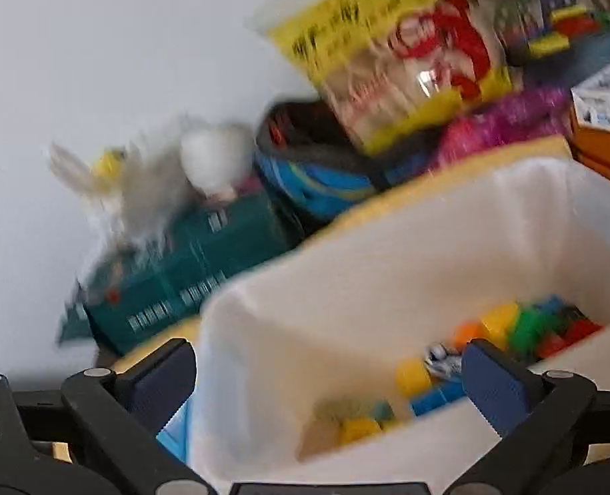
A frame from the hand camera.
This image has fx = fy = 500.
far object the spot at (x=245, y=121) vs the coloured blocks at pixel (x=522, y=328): The spot at (x=245, y=121).
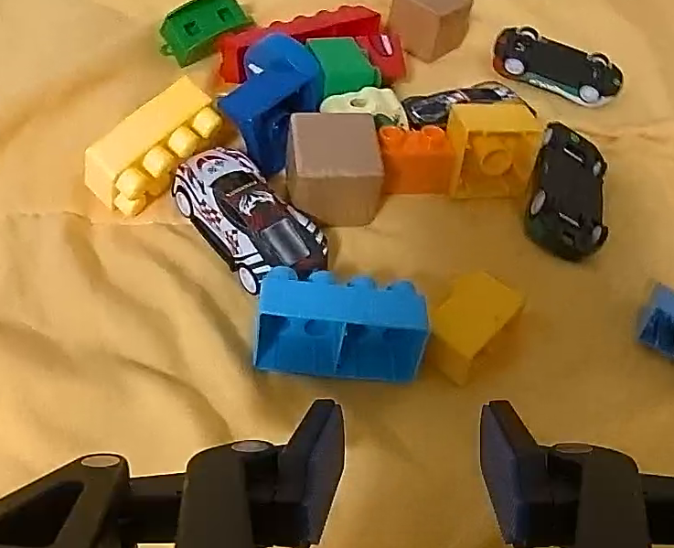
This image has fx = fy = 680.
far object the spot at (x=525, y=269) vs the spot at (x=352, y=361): The spot at (x=525, y=269).
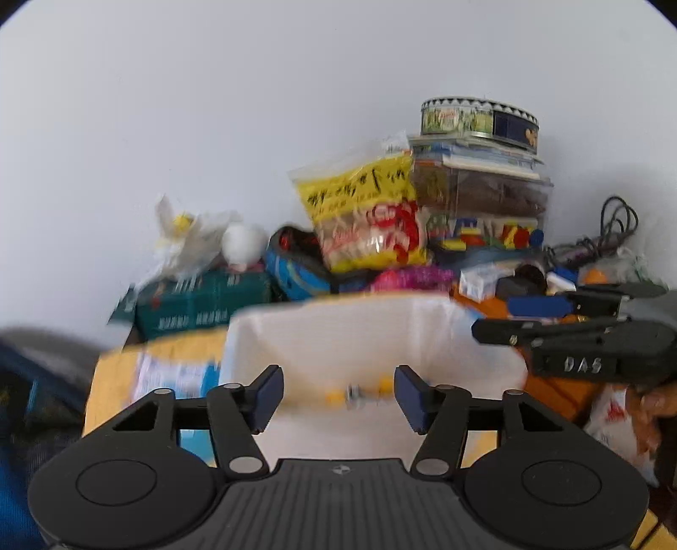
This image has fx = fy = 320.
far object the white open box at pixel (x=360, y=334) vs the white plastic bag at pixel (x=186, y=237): The white plastic bag.
